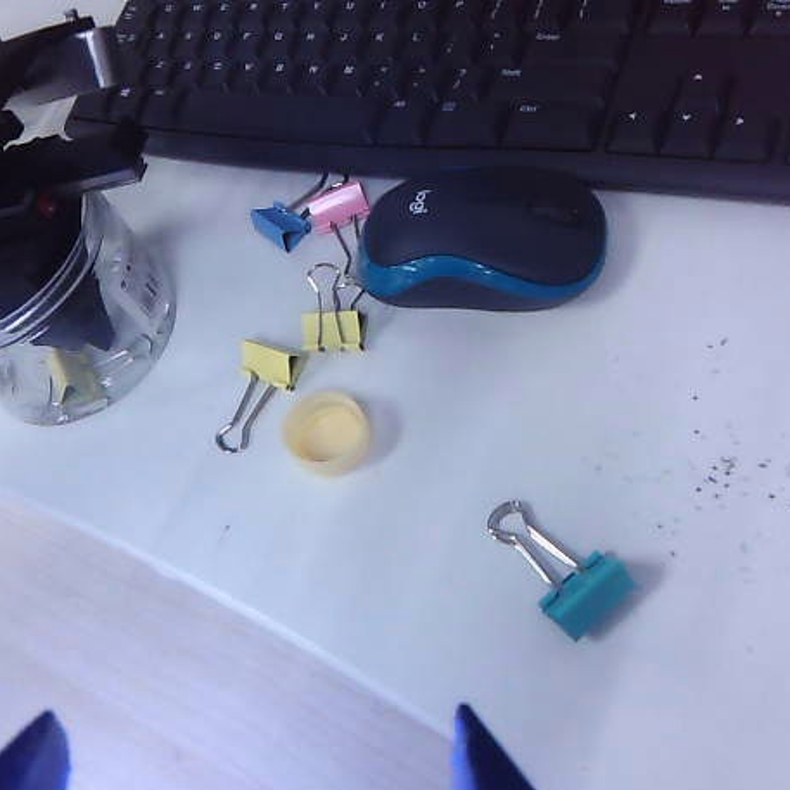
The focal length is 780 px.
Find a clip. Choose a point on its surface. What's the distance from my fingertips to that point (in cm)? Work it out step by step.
Where the fingertips would meet: pixel (265, 718), depth ~ 9.6 cm
Clip: pixel (595, 586), depth ~ 23.8 cm
Ahead = object depth - fingertip depth = 23.8 - 9.6 = 14.2 cm
Right of the fingertips ~ 8.7 cm
Down from the fingertips ~ 1.6 cm
Straight-line distance = sqrt(ahead**2 + right**2 + down**2) = sqrt(14.2**2 + 8.7**2 + 1.6**2) = 16.7 cm
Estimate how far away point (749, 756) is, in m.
0.22
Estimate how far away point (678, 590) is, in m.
0.24
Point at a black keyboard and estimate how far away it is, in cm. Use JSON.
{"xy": [749, 99], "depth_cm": 29.6}
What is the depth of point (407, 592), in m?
0.27
